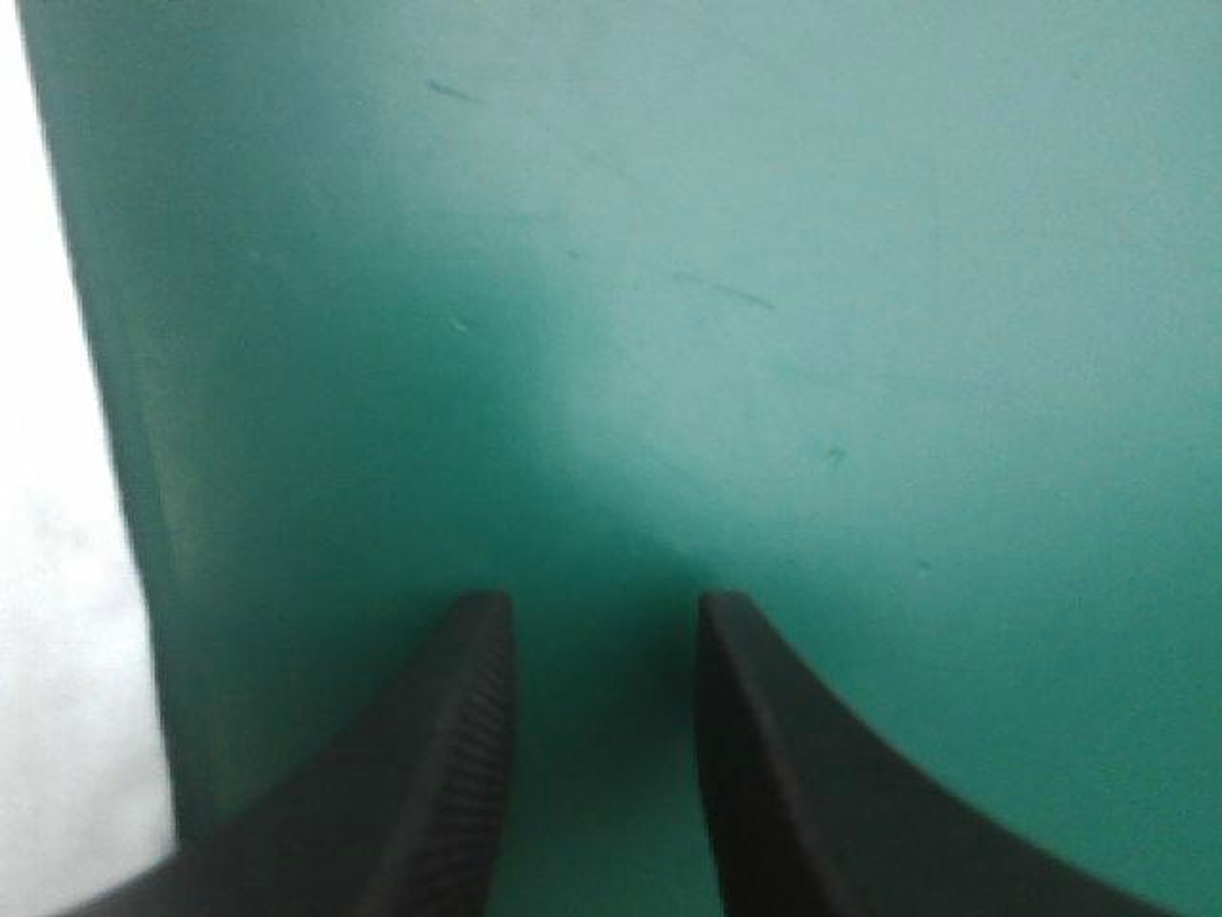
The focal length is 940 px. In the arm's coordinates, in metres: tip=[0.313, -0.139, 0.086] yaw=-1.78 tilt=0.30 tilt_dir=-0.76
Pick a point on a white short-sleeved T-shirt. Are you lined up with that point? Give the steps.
White short-sleeved T-shirt: pixel (58, 575)
Going straight down, the gripper lands at: (607, 643)
Gap right in the picture ≈ -0.066 m
Gap up in the picture ≈ 0.015 m
Picture right, in the arm's axes = (cos(yaw), sin(yaw)) = (cos(-1.78), sin(-1.78)) = (-0.208, -0.978)
Picture up, in the arm's axes = (-sin(yaw), cos(yaw)) = (0.978, -0.208)
Move = gap right × picture right + gap up × picture up = -0.066 × (-0.208, -0.978) + 0.015 × (0.978, -0.208) = (0.028, 0.061) m
Goal = tip + move = (0.313, -0.139) + (0.028, 0.061) = (0.341, -0.078) m
Distance to move = √(0.028² + 0.061²) = 0.067 m
Lined up (within 0.02 m)? 0.067 ≥ 0.02, so no
